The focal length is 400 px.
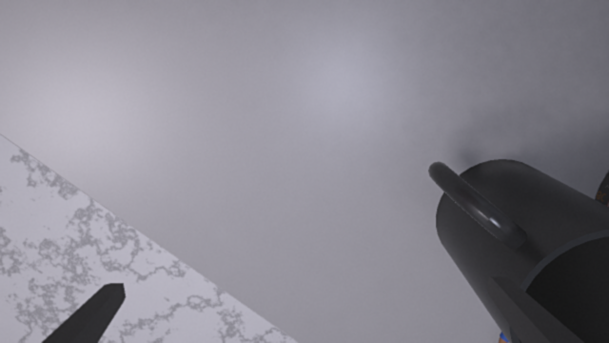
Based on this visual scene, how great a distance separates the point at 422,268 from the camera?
10.57 inches

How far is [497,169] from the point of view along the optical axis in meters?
0.231

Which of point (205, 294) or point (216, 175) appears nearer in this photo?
point (216, 175)

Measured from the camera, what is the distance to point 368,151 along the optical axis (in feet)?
0.805

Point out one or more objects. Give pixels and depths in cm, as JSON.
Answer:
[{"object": "mug", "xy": [530, 245], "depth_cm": 16.5}]

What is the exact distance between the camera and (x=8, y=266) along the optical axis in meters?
1.149

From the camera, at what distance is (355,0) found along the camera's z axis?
221 mm

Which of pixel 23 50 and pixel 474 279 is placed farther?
pixel 23 50

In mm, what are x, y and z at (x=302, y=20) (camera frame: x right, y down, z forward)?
(-1, -84, 224)

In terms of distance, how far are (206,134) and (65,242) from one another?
1.095 m

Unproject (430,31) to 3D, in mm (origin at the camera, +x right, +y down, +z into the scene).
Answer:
(71, -78, 225)

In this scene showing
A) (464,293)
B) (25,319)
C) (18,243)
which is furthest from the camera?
(25,319)

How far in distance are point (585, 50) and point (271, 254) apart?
222 mm

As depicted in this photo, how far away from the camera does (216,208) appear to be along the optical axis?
0.844 feet

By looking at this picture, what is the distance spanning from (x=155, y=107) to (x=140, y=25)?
46 mm

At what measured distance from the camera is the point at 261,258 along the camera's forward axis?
26.7 centimetres

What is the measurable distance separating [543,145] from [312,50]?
15.1 centimetres

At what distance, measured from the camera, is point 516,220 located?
18.2 cm
